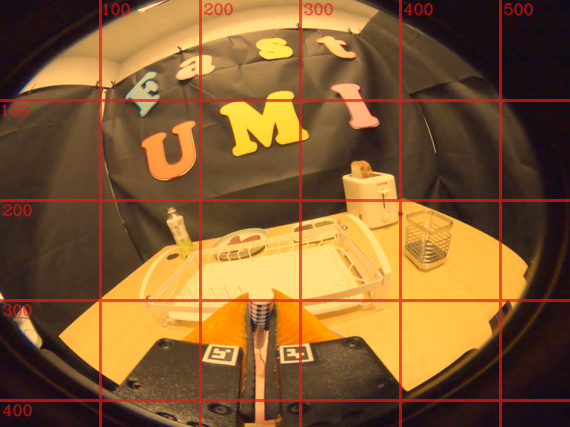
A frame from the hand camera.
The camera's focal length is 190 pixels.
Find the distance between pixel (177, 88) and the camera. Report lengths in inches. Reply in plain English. Maybe 26.6 inches.
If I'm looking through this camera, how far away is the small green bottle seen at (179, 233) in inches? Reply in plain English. Depth: 23.0 inches.
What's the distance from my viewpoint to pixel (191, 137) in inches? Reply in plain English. 30.1 inches from the camera.
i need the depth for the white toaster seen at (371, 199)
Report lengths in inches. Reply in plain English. Looks like 20.7 inches.
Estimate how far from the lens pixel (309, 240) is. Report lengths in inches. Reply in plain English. 22.6 inches.
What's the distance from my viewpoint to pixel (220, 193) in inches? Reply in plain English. Approximately 33.2 inches.
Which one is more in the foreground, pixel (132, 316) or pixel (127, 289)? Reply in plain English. Pixel (132, 316), it seems.
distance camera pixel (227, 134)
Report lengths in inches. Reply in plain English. Approximately 30.7 inches.
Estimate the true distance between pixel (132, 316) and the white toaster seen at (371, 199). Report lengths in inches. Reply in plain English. It's about 29.2 inches.
